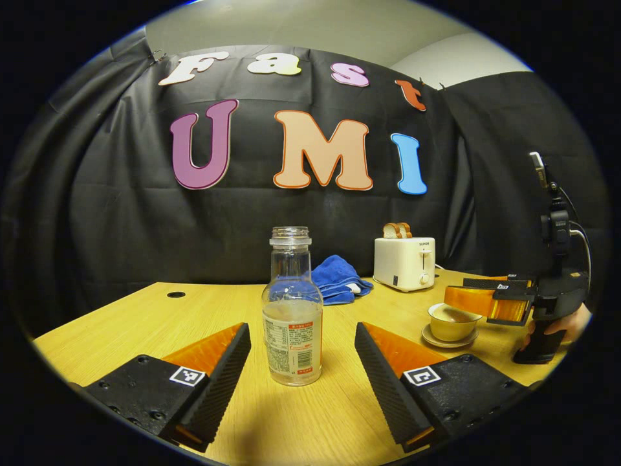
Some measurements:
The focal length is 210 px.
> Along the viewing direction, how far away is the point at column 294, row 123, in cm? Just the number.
60.7
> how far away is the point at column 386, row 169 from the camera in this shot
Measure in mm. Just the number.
695
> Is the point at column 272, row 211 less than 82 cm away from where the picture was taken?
yes
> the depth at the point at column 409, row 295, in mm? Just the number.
484
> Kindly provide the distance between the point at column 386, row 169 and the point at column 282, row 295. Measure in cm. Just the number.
68.9
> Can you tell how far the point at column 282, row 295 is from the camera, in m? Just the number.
0.172
